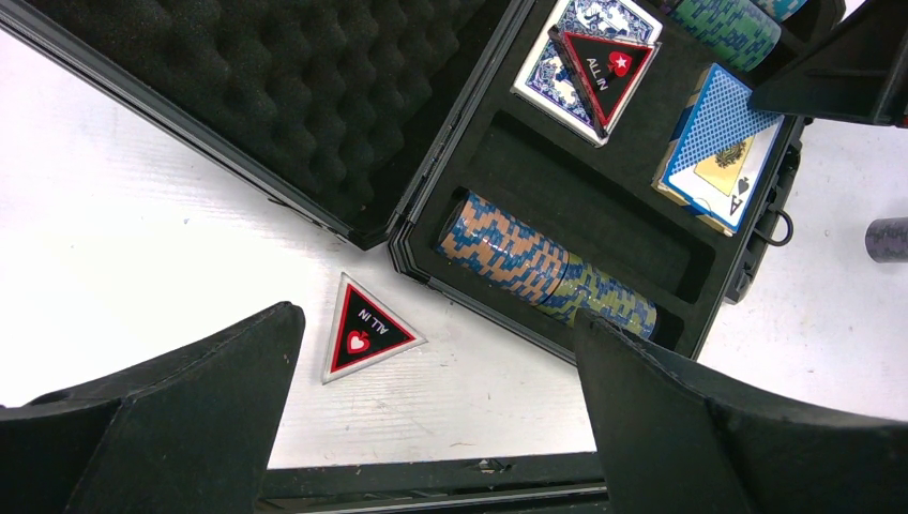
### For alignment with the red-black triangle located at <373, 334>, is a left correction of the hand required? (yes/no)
yes

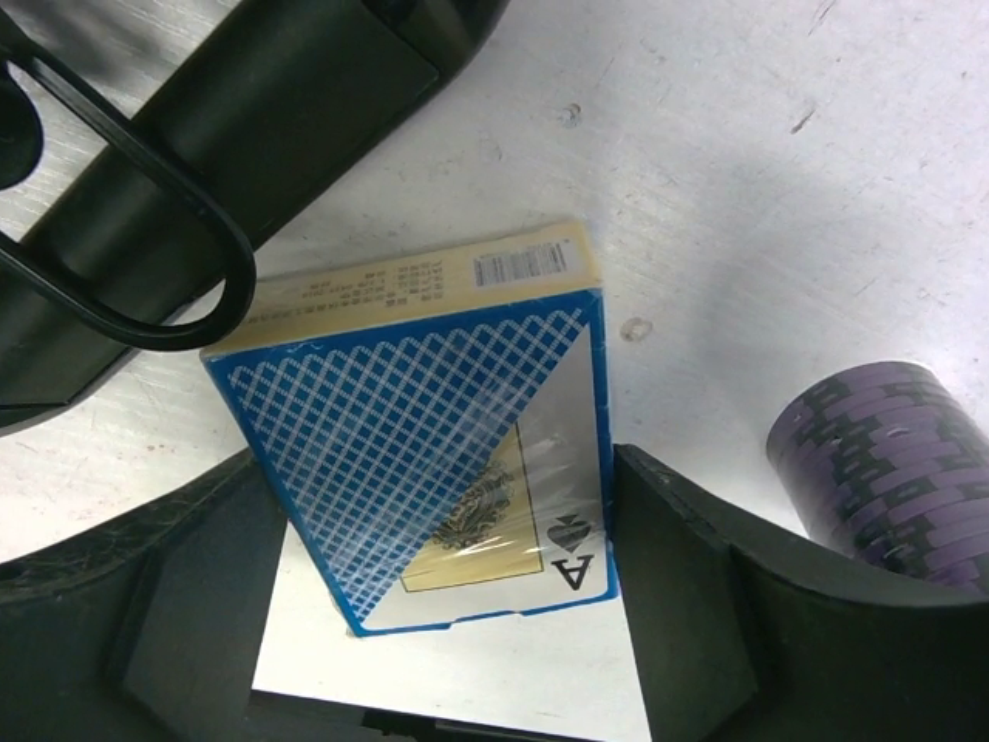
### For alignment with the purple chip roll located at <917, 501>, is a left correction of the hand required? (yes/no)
no

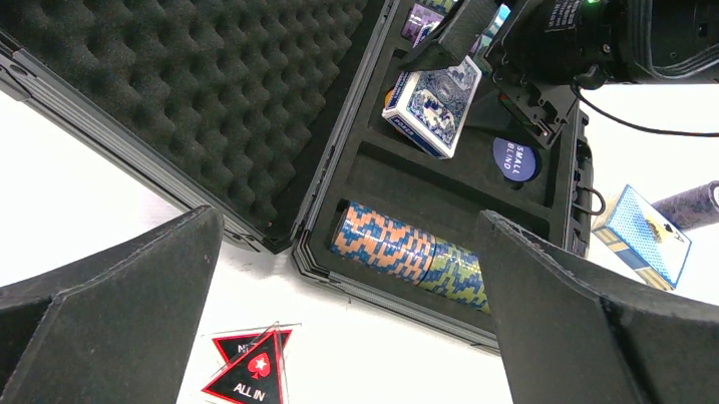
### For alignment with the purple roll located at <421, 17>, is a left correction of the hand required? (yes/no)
no

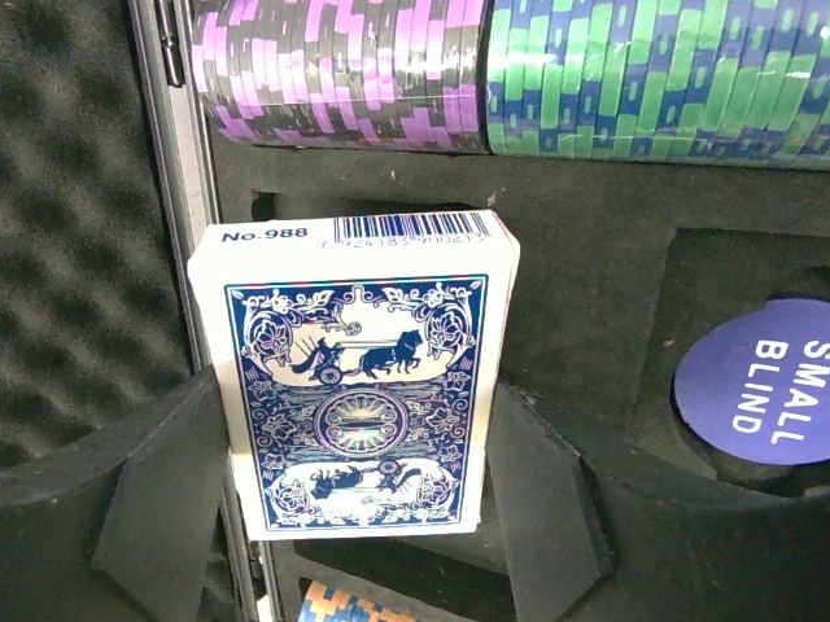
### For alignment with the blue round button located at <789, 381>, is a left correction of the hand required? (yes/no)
no

